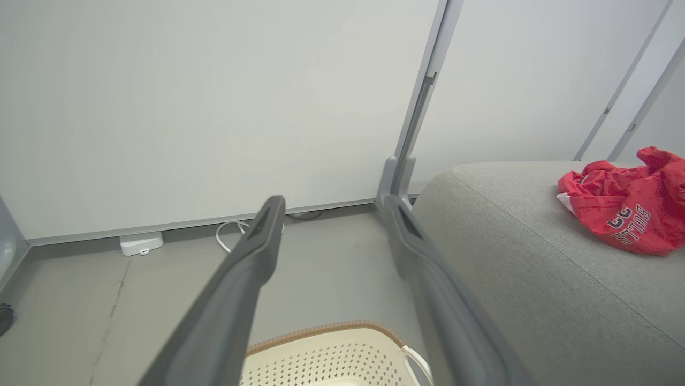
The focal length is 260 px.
> Distance from the surface at column 549, row 335 to the surface at column 237, row 89?
(A) 0.300 meters
(B) 0.703 meters
(C) 0.459 meters
(D) 1.077 meters
(B)
> Roughly how far is the surface at column 243, row 153 from the surface at column 274, row 180 in the actual scene?
(A) 0.216 meters
(B) 0.117 meters
(B)
> how far the surface at column 311, row 89 from the surface at column 281, row 170
(A) 0.225 meters
(B) 0.107 meters
(A)
> From where this photo was taken, how far away is the surface at column 311, row 89?
(A) 0.433 meters
(B) 0.625 meters
(C) 0.299 meters
(B)
> Measured from the camera, is the surface at column 243, row 153 farther than the surface at column 549, row 335?
(A) No
(B) Yes
(B)
> Which one is more in the foreground, the surface at column 274, row 180 or the surface at column 237, row 89?
(A) the surface at column 274, row 180
(B) the surface at column 237, row 89
(B)
> Please tell me the depth of the surface at column 281, row 170 as seen from the camera.
(A) 1.052 meters
(B) 0.710 meters
(B)
